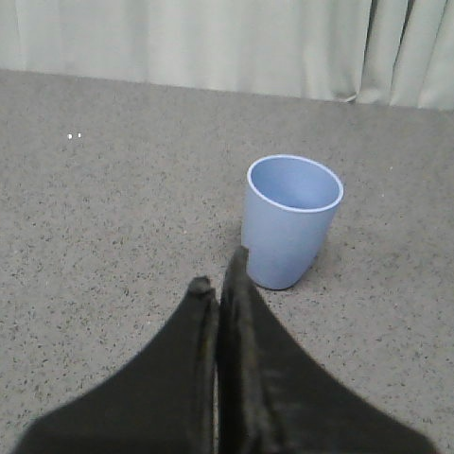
Input: For my lab report, what is the width of the blue cup, in centimeters? Answer in a sentence.
Output: I'd say 7.0 centimetres.
Input: What's the depth of the blue cup in this frame, in centimeters? Tell me briefly.
Output: Roughly 42.4 centimetres from the viewpoint.
Input: How long is the blue cup from one end to the other, in centimeters? Answer in a sentence.
Output: That's around 11.8 centimetres.
